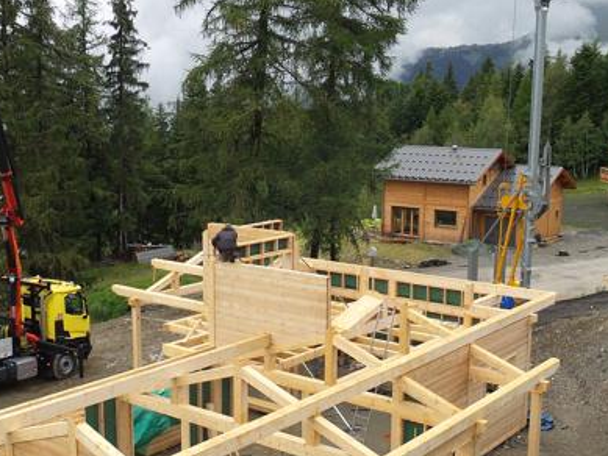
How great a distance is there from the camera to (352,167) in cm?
2453

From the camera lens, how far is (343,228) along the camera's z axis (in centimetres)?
2500

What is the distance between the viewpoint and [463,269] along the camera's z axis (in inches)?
1349

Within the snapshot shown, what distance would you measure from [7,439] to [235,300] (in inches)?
175

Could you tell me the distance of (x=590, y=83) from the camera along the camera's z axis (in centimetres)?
7083

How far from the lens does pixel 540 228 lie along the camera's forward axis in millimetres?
40094

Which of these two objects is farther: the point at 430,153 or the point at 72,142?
the point at 430,153

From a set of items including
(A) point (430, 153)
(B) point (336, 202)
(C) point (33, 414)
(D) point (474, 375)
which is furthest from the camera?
(A) point (430, 153)

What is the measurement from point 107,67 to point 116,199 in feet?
21.3

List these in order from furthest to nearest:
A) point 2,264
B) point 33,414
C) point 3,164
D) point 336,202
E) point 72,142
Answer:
point 72,142 → point 2,264 → point 336,202 → point 3,164 → point 33,414

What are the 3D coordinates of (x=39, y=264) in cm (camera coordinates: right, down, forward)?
(-1019, 142, 3102)

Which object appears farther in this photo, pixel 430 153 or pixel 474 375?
pixel 430 153

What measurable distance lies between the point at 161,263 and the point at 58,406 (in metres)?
8.85

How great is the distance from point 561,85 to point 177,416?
69561 millimetres

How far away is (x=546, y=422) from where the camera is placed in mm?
16683

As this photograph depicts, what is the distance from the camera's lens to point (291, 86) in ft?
79.6

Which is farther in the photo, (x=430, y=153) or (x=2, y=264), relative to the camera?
(x=430, y=153)

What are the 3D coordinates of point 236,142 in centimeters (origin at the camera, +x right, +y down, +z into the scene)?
(-203, -256, 2451)

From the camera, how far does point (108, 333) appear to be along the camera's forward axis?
24737mm

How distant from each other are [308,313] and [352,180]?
13036 mm

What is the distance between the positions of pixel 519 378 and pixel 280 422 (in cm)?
497

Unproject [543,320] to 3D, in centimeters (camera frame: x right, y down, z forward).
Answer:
(658, 257, 2234)

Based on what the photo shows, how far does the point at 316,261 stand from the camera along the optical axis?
18.9m
